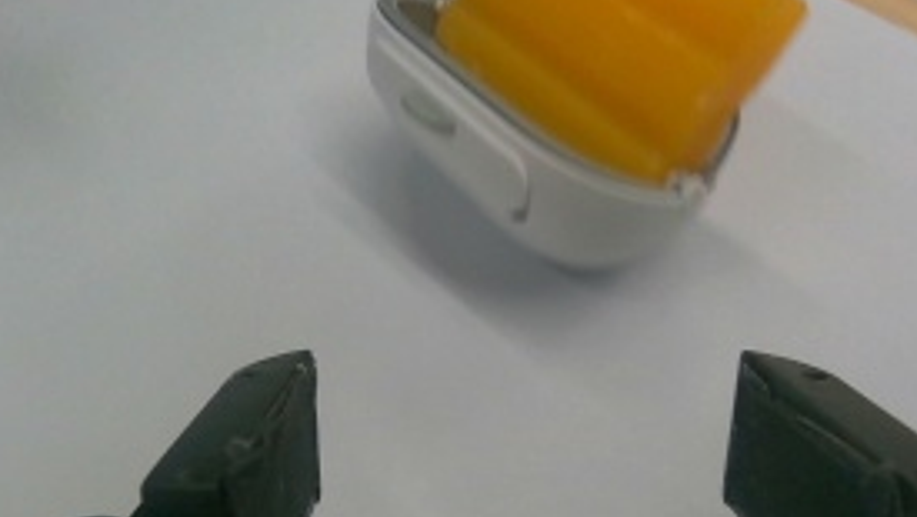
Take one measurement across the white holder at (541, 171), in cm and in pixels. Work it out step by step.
Physical span: about 11.6 cm
Opposite edges: (369, 59), (691, 213)
Span in the image = sqrt((691 - 369)^2 + (213 - 59)^2) = 357 px
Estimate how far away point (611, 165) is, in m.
0.212
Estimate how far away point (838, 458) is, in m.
0.076
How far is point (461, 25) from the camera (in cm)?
23.3
